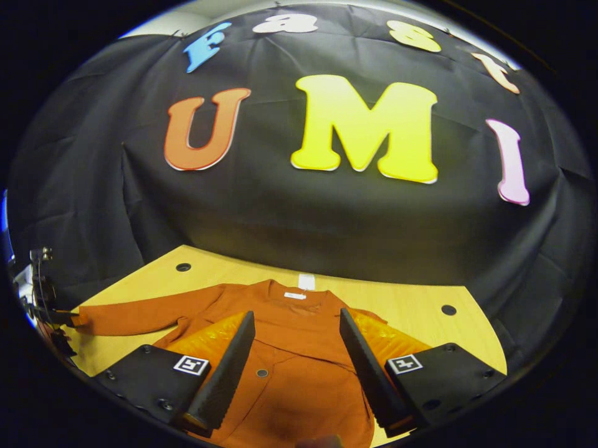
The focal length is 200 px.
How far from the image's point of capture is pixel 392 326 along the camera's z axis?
0.375 metres

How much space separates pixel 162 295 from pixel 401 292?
67.1 centimetres

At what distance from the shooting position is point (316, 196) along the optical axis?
483 millimetres

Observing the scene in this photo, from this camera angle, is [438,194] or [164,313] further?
[438,194]

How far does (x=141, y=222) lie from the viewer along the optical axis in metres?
0.580

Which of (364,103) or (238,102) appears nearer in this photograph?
(364,103)

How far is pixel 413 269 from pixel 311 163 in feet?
1.487

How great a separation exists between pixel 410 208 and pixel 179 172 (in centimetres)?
67.0

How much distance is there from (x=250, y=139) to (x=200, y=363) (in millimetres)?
537

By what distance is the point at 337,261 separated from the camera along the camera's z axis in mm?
558

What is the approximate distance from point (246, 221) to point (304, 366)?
1.443 feet

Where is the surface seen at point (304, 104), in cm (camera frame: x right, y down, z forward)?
(1.5, -34.5, 42.5)

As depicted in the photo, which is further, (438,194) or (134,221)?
(134,221)

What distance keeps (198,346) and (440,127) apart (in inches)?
24.56

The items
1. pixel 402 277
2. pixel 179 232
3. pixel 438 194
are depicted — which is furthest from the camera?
pixel 179 232

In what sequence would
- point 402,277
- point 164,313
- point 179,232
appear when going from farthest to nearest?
1. point 179,232
2. point 402,277
3. point 164,313

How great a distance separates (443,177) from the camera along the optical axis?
0.395 meters

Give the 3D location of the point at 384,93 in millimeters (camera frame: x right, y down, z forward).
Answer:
(217, -378, 369)

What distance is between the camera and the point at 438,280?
0.515 metres

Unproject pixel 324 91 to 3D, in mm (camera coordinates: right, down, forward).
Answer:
(66, -384, 402)

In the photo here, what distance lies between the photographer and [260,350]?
11.90 inches

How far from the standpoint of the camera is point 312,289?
0.523 meters

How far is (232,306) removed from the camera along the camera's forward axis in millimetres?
418
